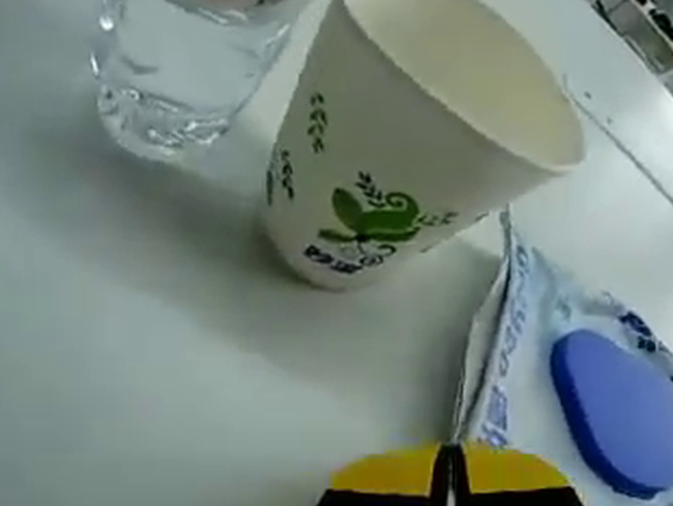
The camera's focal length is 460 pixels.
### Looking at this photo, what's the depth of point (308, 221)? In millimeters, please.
It's roughly 118 mm from the lens.

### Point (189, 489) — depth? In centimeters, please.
I'd estimate 9.9 cm.

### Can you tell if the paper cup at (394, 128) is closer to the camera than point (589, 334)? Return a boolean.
true

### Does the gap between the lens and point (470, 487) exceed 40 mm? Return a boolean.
true

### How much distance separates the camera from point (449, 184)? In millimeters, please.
About 91 mm.

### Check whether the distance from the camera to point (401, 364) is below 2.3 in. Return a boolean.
false

